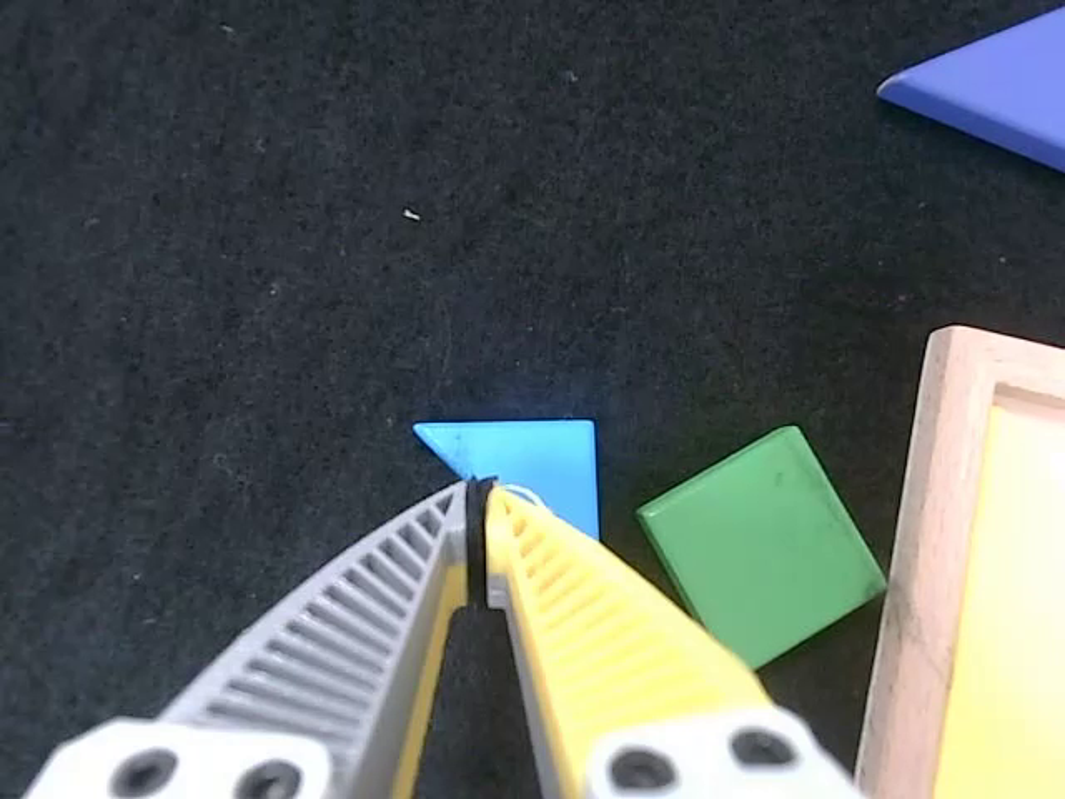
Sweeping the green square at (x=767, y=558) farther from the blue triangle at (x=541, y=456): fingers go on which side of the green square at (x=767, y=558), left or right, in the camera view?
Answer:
Left.
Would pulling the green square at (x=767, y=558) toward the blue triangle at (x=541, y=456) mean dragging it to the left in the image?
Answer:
Yes.
